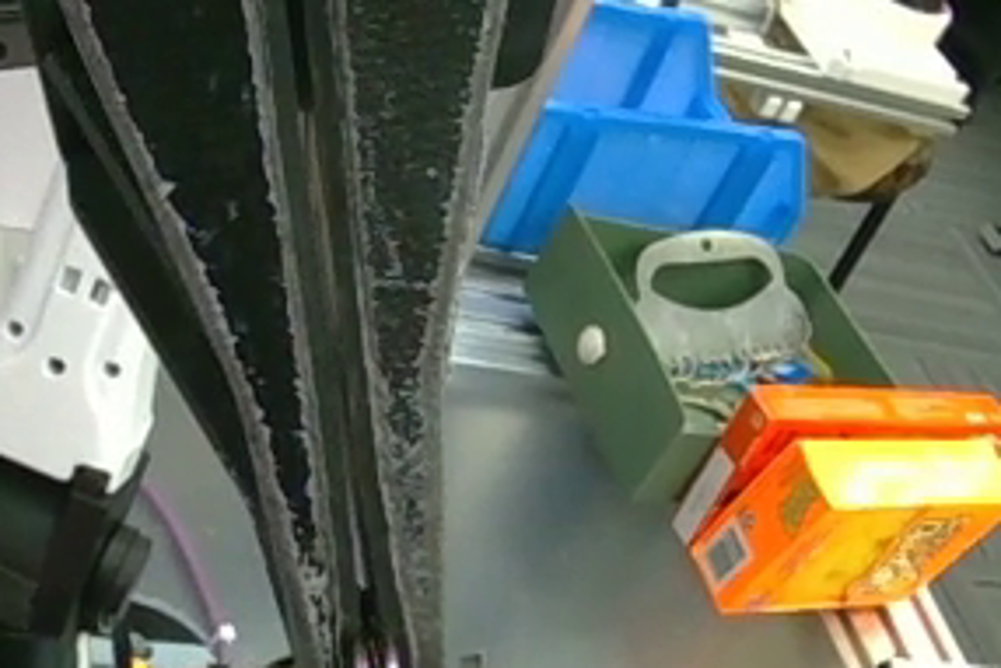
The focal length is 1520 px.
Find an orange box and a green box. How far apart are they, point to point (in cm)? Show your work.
Orange box: at (866, 512), depth ≈ 75.5 cm
Green box: at (649, 428), depth ≈ 83.0 cm
Difference across the image ≈ 10.5 cm
Depth difference = 83.0 - 75.5 = 7.5 cm
Distance = sqrt(difference across the image^2 + depth difference^2) = sqrt(10.5^2 + 7.5^2) = 12.9 cm
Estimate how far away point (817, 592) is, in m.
0.82
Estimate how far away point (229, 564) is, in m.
0.73
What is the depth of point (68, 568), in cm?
52.1
